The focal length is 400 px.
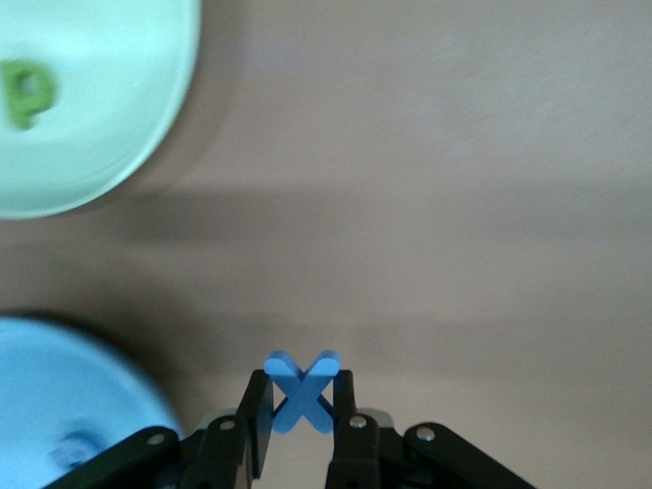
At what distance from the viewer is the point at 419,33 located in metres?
0.194

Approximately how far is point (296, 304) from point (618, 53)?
20.8cm

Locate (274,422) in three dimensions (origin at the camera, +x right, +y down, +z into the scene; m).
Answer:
(-0.021, 0.067, 0.150)

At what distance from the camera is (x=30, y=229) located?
0.225 m

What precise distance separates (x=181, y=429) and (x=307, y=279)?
12.9cm

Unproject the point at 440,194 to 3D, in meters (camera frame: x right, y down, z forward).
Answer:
(0.060, -0.028, 0.210)

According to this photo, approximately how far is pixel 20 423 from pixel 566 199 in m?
0.352

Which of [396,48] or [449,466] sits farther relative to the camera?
[396,48]

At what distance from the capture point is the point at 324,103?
203 millimetres

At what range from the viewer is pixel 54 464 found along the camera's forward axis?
0.251 meters

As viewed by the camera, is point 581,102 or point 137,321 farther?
point 137,321

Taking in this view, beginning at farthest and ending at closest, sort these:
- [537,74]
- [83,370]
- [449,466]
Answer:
[83,370], [537,74], [449,466]

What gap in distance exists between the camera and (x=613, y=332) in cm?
22.3

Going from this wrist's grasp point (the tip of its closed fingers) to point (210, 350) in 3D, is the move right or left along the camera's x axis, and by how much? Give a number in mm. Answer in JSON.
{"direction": "left", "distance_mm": 60}

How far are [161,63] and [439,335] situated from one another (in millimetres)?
204

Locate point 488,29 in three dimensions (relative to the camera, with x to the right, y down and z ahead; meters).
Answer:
(0.079, -0.107, 0.192)

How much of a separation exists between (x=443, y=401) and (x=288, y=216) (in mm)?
145

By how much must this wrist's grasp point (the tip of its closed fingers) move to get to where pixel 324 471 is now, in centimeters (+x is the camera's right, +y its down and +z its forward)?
(0.8, 8.5, 8.7)

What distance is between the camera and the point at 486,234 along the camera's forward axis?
8.42 inches

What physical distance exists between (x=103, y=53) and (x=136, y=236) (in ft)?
0.313

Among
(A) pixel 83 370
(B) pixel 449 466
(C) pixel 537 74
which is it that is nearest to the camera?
(B) pixel 449 466

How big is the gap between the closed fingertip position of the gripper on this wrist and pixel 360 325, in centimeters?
7.3

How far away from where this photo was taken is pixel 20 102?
200 millimetres

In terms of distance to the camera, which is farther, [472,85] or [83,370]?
[83,370]

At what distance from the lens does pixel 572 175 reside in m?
0.205

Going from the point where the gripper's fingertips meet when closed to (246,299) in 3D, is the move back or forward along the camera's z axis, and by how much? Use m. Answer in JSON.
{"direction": "forward", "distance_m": 0.065}

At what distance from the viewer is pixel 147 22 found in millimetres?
185
